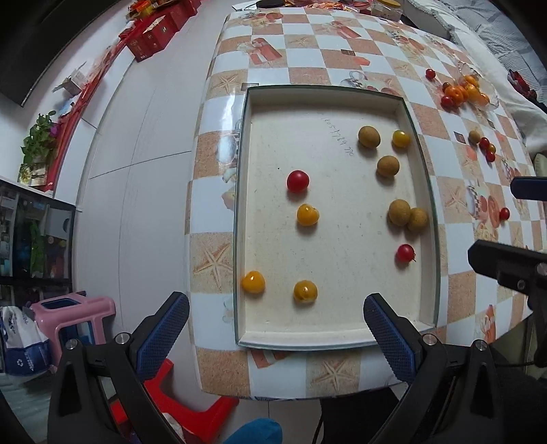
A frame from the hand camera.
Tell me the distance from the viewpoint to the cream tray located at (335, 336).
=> 19.4 centimetres
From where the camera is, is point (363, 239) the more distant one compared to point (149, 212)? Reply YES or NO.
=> NO
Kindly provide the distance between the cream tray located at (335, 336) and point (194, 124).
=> 107.2 centimetres
